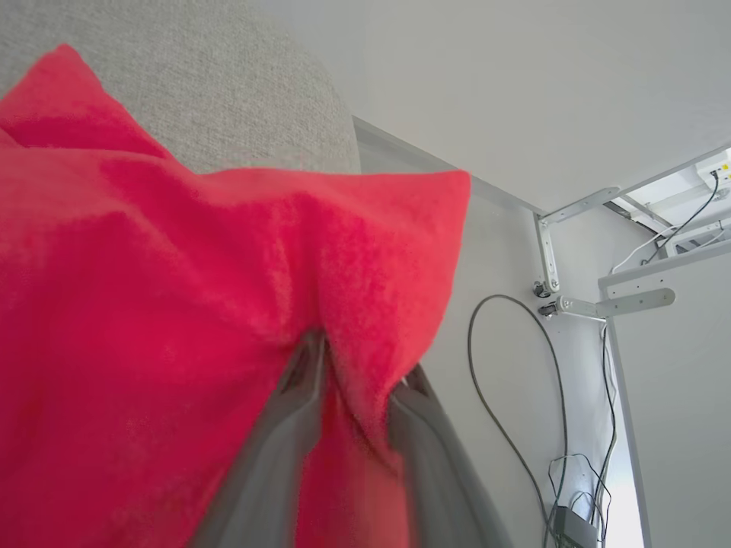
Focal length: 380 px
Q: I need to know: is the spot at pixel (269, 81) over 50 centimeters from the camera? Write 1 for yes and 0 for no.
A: 0
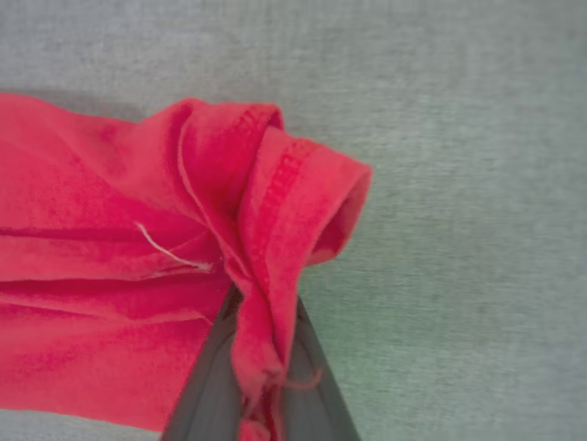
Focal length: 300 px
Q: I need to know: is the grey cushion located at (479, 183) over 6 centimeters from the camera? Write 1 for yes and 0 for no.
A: 1
